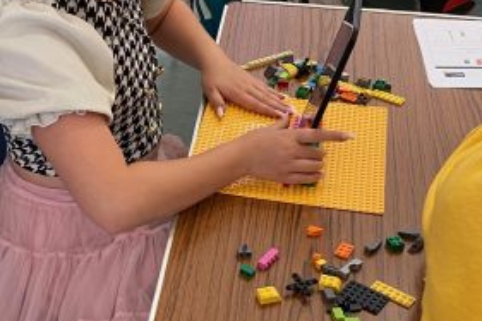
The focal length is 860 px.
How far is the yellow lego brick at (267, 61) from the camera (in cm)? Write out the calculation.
Edges: (243, 68), (292, 53)
Actual span: about 8.1 cm
Span in pixels = sqrt((292 - 243)^2 + (68 - 53)^2) = 51 px
Distance from the camera = focal length * actual span / span in pixels = 860 * 8.1 / 51 = 136.6 cm
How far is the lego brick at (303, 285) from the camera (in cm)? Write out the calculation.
Edges: (287, 283), (315, 290)
Actual span: about 3.1 cm
Span in pixels = sqrt((315 - 287)^2 + (290 - 283)^2) = 29 px
Distance from the camera = focal length * actual span / span in pixels = 860 * 3.1 / 29 = 91.9 cm
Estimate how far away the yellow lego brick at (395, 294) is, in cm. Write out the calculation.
Edges: (371, 284), (413, 304)
Actual span: about 5.0 cm
Span in pixels = sqrt((413 - 371)^2 + (304 - 284)^2) = 47 px
Distance from the camera = focal length * actual span / span in pixels = 860 * 5.0 / 47 = 91.5 cm
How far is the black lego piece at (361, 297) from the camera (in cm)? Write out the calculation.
Edges: (341, 289), (379, 312)
Actual span: about 4.7 cm
Span in pixels = sqrt((379 - 341)^2 + (312 - 289)^2) = 44 px
Distance from the camera = focal length * actual span / span in pixels = 860 * 4.7 / 44 = 91.9 cm
